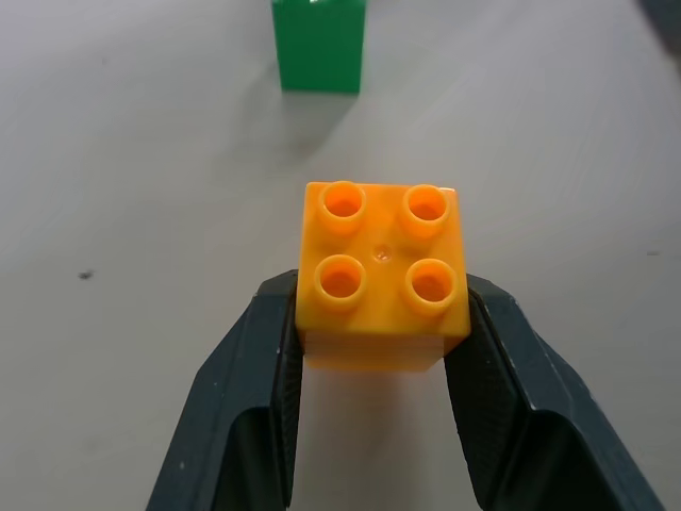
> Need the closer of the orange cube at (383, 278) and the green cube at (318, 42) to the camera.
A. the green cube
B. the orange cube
B. the orange cube
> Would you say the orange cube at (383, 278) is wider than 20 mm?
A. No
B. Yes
B. Yes
